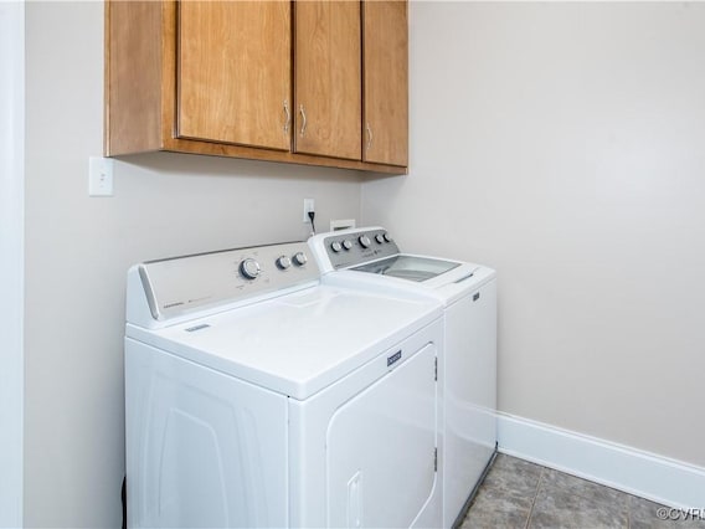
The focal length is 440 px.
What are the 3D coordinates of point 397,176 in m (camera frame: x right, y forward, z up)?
(0.24, 2.38, 0.47)

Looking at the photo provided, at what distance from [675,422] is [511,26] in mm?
1816

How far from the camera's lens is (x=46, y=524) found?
3.96 ft

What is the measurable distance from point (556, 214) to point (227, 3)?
1550mm

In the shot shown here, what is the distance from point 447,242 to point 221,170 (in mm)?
1178

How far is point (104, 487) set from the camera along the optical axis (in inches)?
52.7

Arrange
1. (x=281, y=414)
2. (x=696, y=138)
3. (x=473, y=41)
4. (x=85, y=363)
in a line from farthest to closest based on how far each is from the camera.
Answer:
(x=473, y=41) → (x=696, y=138) → (x=85, y=363) → (x=281, y=414)

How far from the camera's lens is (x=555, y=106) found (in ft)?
6.41

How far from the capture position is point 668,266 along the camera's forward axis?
1779mm

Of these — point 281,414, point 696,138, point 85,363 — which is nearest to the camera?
point 281,414

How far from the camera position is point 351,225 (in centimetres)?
243

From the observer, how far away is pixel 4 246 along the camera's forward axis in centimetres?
109

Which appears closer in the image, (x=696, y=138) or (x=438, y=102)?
(x=696, y=138)

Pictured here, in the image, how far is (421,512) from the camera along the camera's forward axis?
4.29 ft

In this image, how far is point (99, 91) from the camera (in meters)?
1.26

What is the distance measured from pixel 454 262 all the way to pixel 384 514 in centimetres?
118

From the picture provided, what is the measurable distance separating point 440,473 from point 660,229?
4.21 feet

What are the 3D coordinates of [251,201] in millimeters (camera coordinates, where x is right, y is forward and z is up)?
(-414, 1786, 255)

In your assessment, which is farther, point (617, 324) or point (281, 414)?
point (617, 324)

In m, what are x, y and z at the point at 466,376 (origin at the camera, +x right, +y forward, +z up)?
(0.41, 1.63, -0.41)

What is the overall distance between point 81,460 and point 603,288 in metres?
2.03

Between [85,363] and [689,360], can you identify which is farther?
[689,360]

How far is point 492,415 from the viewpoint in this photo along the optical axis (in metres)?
2.01
